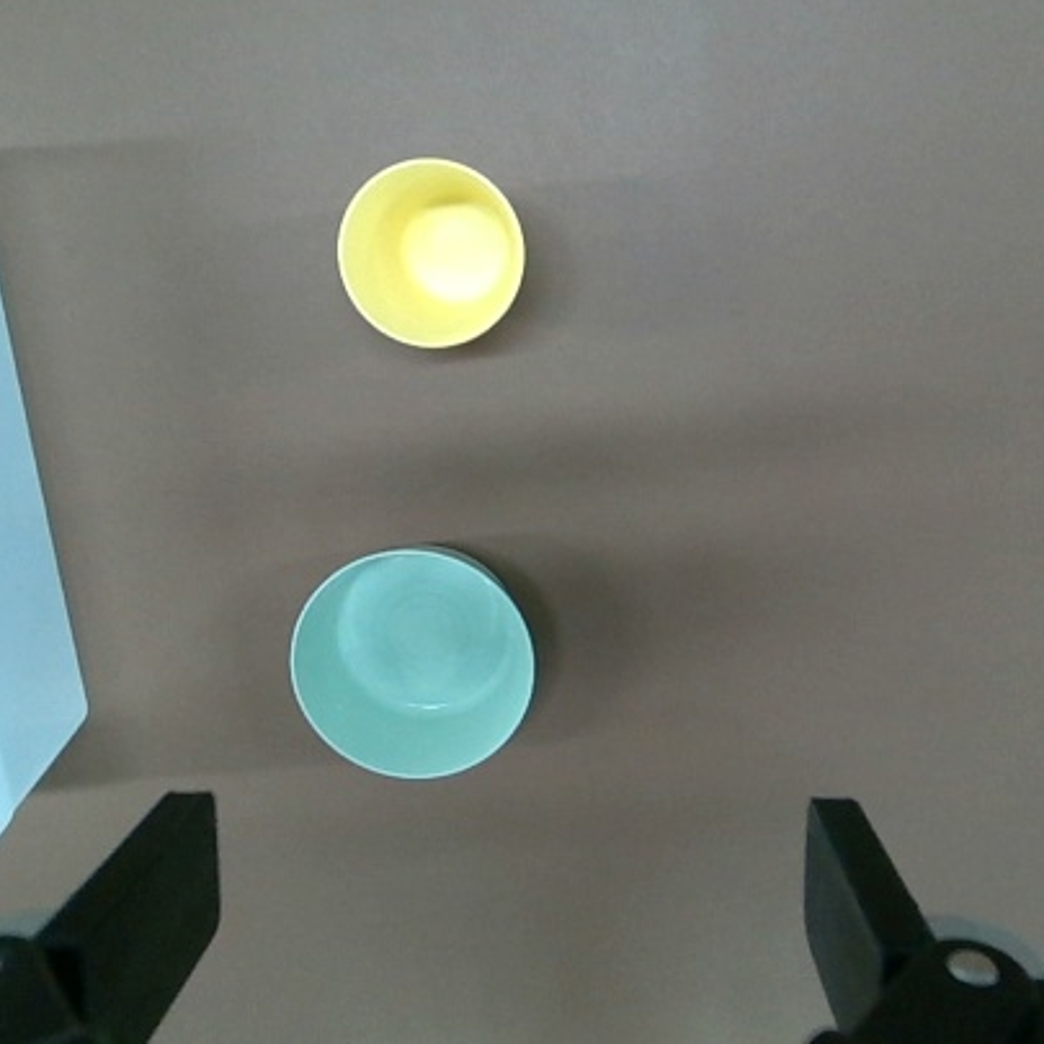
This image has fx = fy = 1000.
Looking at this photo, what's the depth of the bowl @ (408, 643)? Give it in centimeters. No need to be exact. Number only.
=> 52
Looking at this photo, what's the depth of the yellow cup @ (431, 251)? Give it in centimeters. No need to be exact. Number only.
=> 47
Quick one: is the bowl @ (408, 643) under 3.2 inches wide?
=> no
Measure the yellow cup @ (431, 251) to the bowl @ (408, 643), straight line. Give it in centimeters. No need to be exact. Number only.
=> 20
